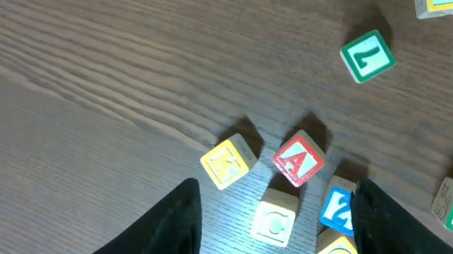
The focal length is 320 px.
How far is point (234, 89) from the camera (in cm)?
28.0
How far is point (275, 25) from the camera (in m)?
0.27
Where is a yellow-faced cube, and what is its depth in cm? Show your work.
Location: (276, 210)
Endpoints: (267, 242), (282, 191)
Span in pixels = √((282 − 267)² + (242 − 191)²) = 53 px
Actual span ≈ 3.9 cm
Depth = focal length × actual span / span in pixels = 320 × 3.9 / 53 = 23.5 cm
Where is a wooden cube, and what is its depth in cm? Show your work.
Location: (227, 162)
Endpoints: (208, 175), (249, 148)
Span in pixels = √((249 − 208)² + (175 − 148)²) = 49 px
Actual span ≈ 3.8 cm
Depth = focal length × actual span / span in pixels = 320 × 3.8 / 49 = 24.8 cm
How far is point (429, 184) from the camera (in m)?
0.26
